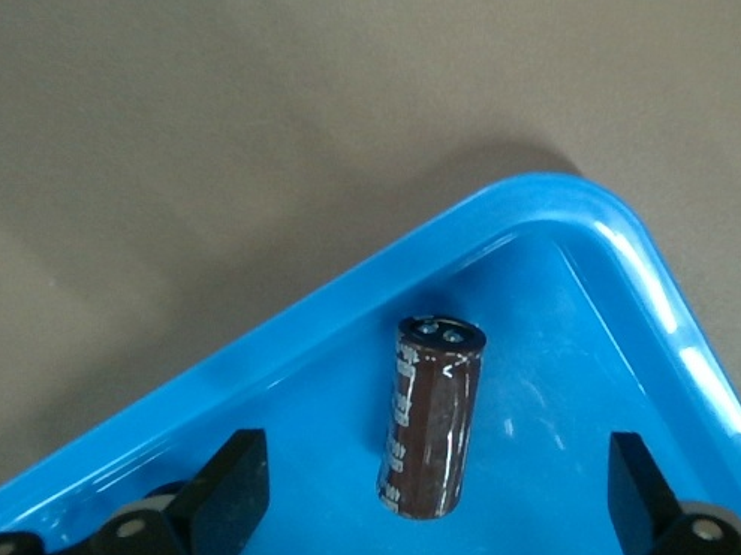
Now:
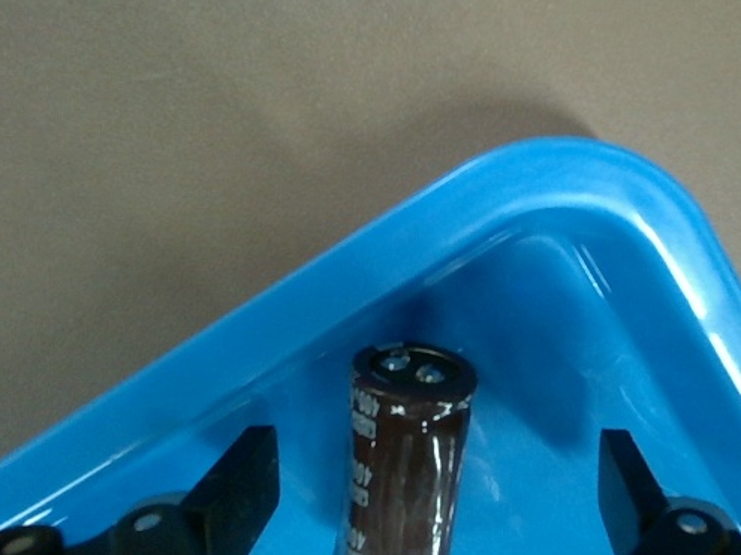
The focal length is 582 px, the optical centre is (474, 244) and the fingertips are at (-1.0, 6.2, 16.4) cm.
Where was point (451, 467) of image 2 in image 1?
[466, 400]
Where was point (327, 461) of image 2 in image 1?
[375, 399]
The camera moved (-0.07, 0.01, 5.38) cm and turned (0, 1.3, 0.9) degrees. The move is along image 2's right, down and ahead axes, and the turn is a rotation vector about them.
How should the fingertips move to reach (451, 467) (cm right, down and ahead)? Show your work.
In image 1: (466, 400)
Lens distortion: small
Without the rotation = (466, 400) rotated by (0, -1.3, -0.9) degrees = (455, 400)
Disparity in y = 400 - 467 = -67 px
Pixels from centre = 400 - 244 = 156 px
Depth = (focal length * move down - pixels from centre * move ahead) / disparity = (582 * 0.01 - 156 * 5.38) / (-67) = (5.82 - 839.28) / (-67) = -833.46 / (-67) = 12.4 cm
Right of the camera = (x - centre x) * depth / focal length = (451 - 474) * 12.4 / 582 = -0.5 cm
Down from the camera = (y - centre y) * depth / focal length = (467 - 244) * 12.4 / 582 = 4.8 cm
Offset = (right, down, depth) - fingertips = (-0.5, 4.8, 12.4) - (-1.0, 6.2, 16.4) = (0.5, -1.4, -4.0) cm
If I closed now, would that point be between the fingertips? maybe
